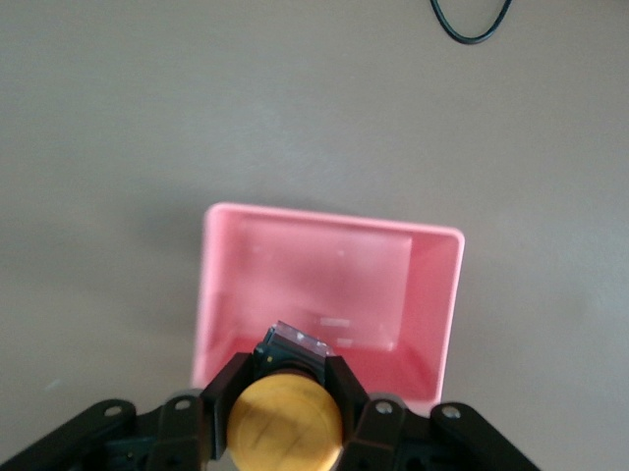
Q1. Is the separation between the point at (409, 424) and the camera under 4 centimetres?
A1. no

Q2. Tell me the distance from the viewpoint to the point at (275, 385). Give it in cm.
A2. 12.8 centimetres

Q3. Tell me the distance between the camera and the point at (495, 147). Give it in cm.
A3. 28.0 centimetres

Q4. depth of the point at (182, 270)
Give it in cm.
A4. 27.7 centimetres

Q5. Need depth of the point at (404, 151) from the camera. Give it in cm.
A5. 27.7 centimetres

